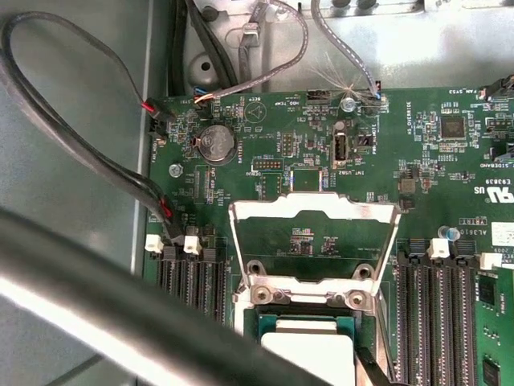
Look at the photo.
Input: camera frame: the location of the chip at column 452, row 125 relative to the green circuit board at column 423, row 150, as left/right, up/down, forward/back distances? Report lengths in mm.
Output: 15 mm to the right, then 13 mm up, then 1 mm back
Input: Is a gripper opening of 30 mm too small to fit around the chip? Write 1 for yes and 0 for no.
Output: 0
